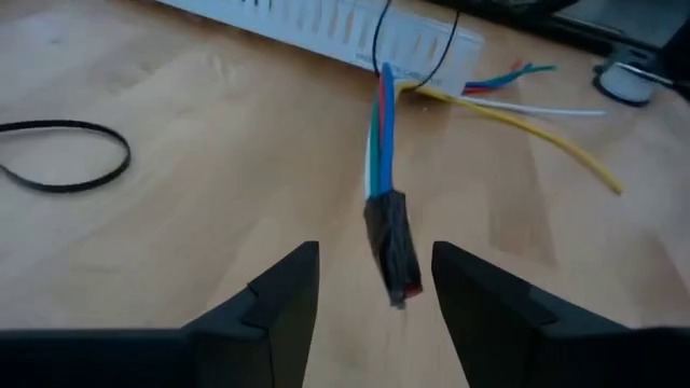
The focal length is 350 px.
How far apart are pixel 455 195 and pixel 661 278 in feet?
0.448

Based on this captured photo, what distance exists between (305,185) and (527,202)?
15.5 cm

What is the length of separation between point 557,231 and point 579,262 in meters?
0.024

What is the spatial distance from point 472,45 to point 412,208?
0.484 feet

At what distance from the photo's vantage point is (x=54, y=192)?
6.66 inches

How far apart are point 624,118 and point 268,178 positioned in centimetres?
40.3

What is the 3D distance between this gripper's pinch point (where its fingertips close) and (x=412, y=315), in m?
0.068

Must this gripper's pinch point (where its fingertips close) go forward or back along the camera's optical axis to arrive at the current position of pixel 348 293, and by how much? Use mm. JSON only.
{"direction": "forward", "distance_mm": 54}

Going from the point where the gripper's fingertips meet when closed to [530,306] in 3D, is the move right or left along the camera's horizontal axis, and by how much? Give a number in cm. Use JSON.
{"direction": "right", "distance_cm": 2.4}

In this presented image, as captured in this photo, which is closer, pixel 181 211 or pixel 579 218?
pixel 181 211

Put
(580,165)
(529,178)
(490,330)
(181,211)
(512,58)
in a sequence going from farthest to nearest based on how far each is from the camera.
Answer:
(512,58), (580,165), (529,178), (181,211), (490,330)

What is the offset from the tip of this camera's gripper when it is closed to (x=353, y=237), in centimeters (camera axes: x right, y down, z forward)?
(-0.7, 0.3, 7.9)

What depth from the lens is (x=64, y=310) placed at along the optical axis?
13.3 centimetres

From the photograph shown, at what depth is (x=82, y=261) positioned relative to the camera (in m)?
0.149

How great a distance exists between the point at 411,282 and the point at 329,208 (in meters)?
0.098

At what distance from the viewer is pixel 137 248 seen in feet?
0.518

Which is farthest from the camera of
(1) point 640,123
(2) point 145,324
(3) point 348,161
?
(1) point 640,123

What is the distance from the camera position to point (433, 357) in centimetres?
15.1

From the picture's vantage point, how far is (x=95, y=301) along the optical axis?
0.138m

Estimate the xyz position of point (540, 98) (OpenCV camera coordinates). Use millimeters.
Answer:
(208, -106, 373)

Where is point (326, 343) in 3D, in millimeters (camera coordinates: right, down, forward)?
(-9, 61, 145)

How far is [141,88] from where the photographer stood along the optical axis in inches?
9.49

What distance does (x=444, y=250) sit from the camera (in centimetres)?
9.8

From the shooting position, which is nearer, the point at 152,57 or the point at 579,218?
the point at 579,218

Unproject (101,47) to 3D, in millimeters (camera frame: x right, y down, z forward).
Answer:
(-189, -115, 266)

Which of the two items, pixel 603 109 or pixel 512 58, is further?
pixel 512 58

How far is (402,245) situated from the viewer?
0.375 feet
